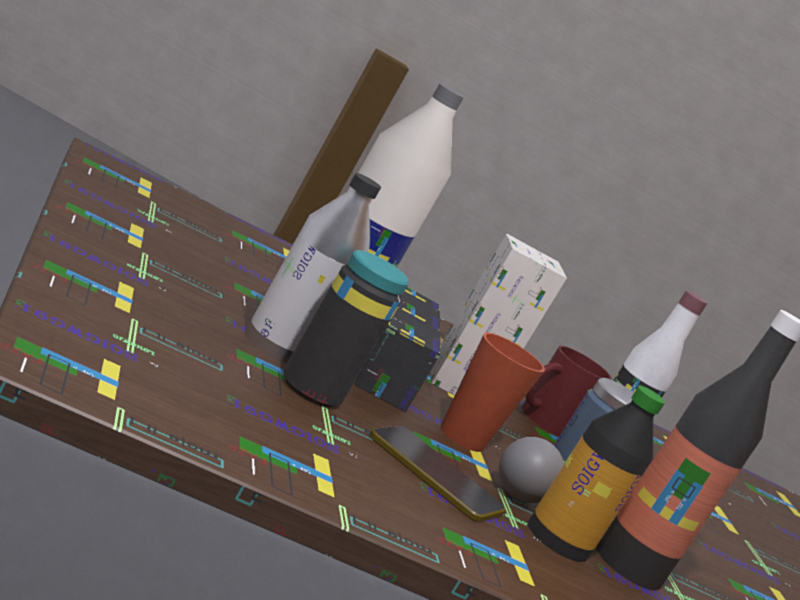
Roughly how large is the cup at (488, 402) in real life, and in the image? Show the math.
Real span ≈ 12.7 cm
Edge pixels: (466, 448), (517, 345)
Span in the image = sqrt((517 - 466)^2 + (448 - 345)^2) = 115 px
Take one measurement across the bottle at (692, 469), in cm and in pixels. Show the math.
Real span ≈ 30.3 cm
Edge pixels: (622, 575), (794, 317)
Span in the image = sqrt((794 - 622)^2 + (575 - 317)^2) = 310 px
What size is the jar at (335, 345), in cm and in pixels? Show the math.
Real span ≈ 15.4 cm
Edge pixels: (306, 398), (385, 260)
Span in the image = sqrt((385 - 306)^2 + (398 - 260)^2) = 159 px
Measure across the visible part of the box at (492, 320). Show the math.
Real span ≈ 8.9 cm
Edge pixels: (464, 304), (526, 341)
Span in the image = sqrt((526 - 464)^2 + (341 - 304)^2) = 72 px
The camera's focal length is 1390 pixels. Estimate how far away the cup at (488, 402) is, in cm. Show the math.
Distance from the camera = focal length * real span / span in the image = 1390 * 12.7 / 115 = 153.5 cm
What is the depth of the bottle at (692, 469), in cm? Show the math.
Distance from the camera = focal length * real span / span in the image = 1390 * 30.3 / 310 = 135.9 cm
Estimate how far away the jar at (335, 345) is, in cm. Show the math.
Distance from the camera = focal length * real span / span in the image = 1390 * 15.4 / 159 = 134.6 cm
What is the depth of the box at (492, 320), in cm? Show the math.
Distance from the camera = focal length * real span / span in the image = 1390 * 8.9 / 72 = 171.8 cm
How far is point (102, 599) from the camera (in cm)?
230.1
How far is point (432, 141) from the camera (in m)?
1.458
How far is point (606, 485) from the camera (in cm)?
131.4
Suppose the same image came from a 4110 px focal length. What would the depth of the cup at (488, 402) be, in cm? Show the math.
Distance from the camera = focal length * real span / span in the image = 4110 * 12.7 / 115 = 453.9 cm
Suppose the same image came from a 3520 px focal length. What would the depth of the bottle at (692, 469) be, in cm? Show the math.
Distance from the camera = focal length * real span / span in the image = 3520 * 30.3 / 310 = 344.1 cm
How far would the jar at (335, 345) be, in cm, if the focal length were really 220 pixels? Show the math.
Distance from the camera = focal length * real span / span in the image = 220 * 15.4 / 159 = 21.3 cm
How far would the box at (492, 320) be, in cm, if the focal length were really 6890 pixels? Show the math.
Distance from the camera = focal length * real span / span in the image = 6890 * 8.9 / 72 = 851.7 cm
